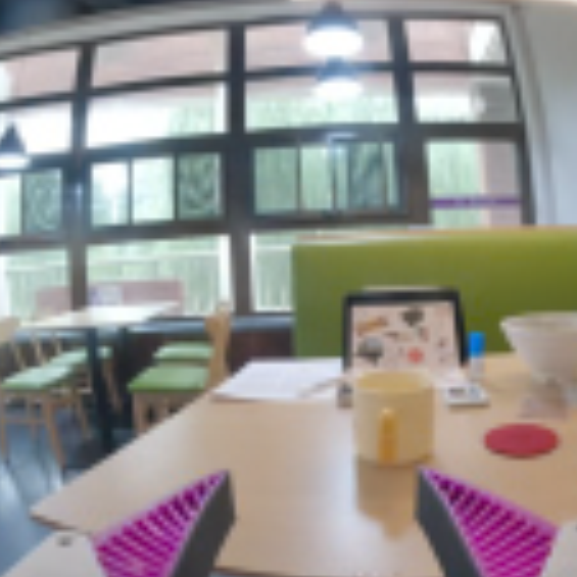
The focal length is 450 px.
The spot at (53, 160) is how far from the spot at (165, 33) in metres? Round it. 1.4 m.
What depth does the camera see the spot at (109, 339) at in metres? Round it. 3.1 m.
Depth-wise, how much farther is the spot at (53, 160) than the spot at (533, 242) in metres? Round it. 1.8 m.
Is the spot at (359, 543) or is the spot at (165, 33) the farther one from the camera? The spot at (165, 33).
How far is the spot at (114, 150) from me, looking through this camera in metres? Round it. 3.2 m.
Looking at this photo, what's the depth of the spot at (477, 58) in metres? Round it. 2.9 m.
